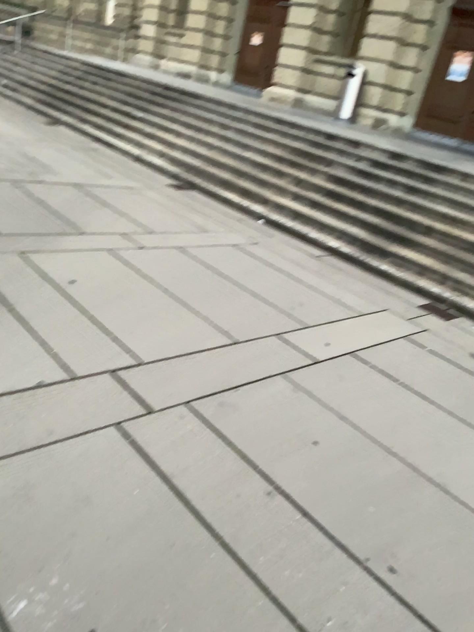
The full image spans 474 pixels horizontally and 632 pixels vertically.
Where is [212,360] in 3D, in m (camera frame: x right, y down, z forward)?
(-0.14, 0.31, 3.17)

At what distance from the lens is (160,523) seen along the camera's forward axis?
6.32 feet

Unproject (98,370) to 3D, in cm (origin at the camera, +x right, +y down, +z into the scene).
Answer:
(-73, 32, 277)

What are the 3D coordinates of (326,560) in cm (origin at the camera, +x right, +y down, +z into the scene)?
(33, 94, 195)

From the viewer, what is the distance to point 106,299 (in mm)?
3645

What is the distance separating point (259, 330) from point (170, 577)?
2.17 metres

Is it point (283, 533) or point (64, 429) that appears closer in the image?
point (283, 533)

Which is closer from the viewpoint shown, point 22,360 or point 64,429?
point 64,429

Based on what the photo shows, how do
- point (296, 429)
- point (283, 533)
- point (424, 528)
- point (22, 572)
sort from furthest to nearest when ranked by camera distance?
point (296, 429) > point (424, 528) > point (283, 533) > point (22, 572)

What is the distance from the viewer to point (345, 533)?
210cm

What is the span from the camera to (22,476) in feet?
6.52

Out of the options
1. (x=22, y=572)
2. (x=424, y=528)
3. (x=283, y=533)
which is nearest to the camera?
(x=22, y=572)

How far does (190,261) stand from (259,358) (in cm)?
169

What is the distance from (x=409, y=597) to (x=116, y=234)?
393 cm

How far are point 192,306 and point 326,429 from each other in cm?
153

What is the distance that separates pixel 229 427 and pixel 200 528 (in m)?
0.68

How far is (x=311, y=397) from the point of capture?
3.03 meters

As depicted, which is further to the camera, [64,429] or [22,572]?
[64,429]

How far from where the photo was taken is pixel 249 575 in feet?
5.94

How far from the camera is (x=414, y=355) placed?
3.95 m

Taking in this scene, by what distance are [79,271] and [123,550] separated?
2.59 metres

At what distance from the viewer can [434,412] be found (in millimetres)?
3203

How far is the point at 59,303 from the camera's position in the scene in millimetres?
3410
